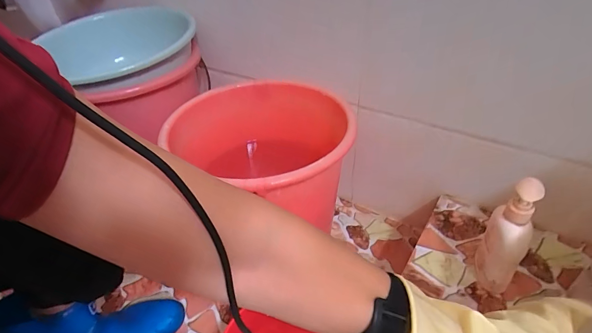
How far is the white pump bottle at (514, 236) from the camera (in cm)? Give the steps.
Endpoints: (530, 177), (486, 291)
True size ≈ 17.4 cm
Size in pixels = sqrt((530 - 486)^2 + (291 - 177)^2) = 122 px
Focal length ≈ 330 px
Depth = focal length * true size / size in pixels = 330 * 17.4 / 122 = 47.1 cm
